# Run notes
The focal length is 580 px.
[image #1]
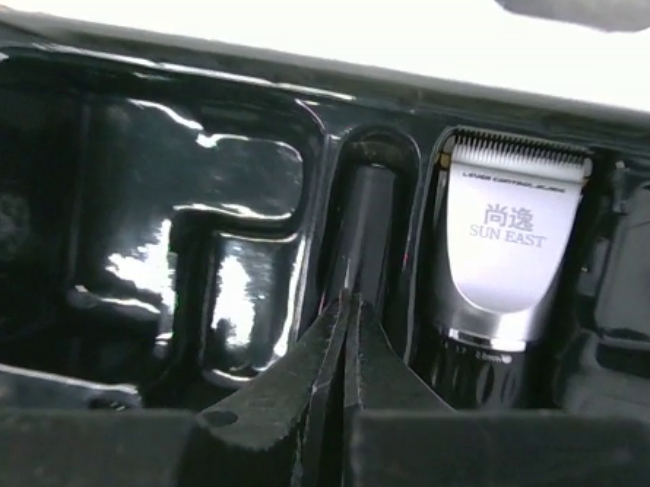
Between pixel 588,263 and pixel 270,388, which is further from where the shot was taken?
pixel 588,263
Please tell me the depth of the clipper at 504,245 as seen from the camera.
~6.3 inches
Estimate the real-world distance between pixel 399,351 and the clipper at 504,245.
~1.7 inches
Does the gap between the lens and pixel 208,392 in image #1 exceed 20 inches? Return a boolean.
false
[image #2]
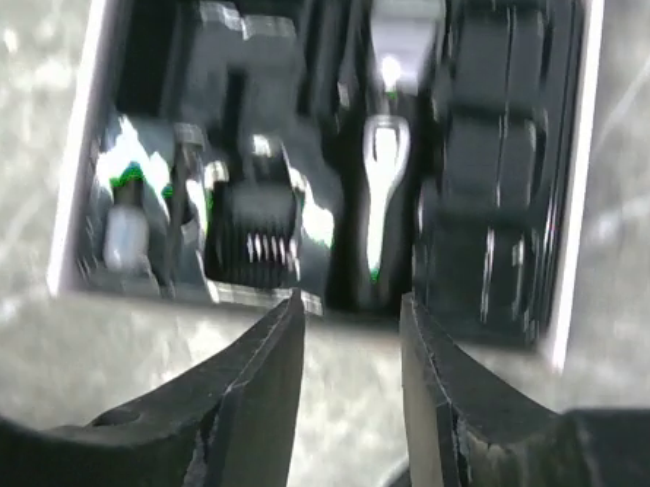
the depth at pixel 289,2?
~12.6 inches
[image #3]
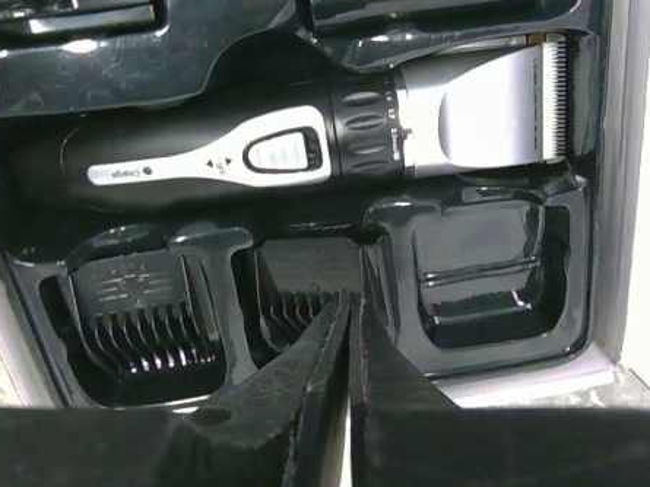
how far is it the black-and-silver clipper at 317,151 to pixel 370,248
~1.5 inches
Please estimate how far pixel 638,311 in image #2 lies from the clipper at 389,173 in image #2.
~6.6 inches
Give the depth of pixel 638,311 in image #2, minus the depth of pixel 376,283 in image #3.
4.9 inches
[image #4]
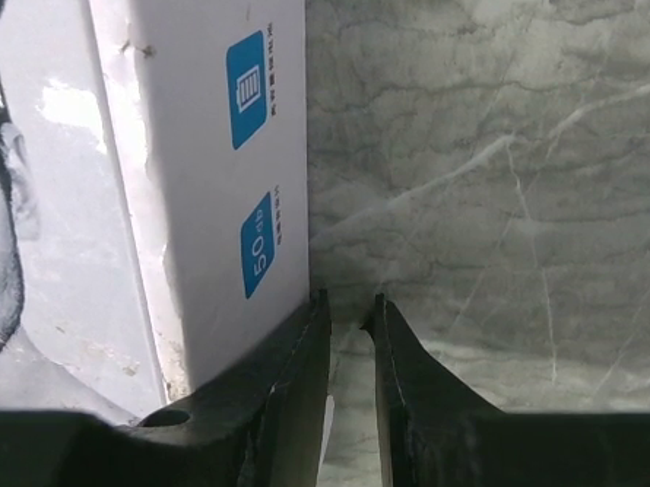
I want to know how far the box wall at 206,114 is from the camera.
~3.2 inches
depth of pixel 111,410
~4.0 inches
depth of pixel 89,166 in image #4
~3.0 inches
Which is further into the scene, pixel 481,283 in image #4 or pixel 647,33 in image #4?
pixel 481,283 in image #4
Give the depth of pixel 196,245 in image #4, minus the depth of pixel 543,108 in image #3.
-3.8 inches
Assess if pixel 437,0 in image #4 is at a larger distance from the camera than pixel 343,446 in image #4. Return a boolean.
false
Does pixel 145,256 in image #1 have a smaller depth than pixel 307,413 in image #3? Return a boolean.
false
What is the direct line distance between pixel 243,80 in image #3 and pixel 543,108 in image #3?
~3.8 inches
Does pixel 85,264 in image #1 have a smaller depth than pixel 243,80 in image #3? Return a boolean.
false
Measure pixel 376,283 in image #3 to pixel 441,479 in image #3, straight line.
~6.5 inches
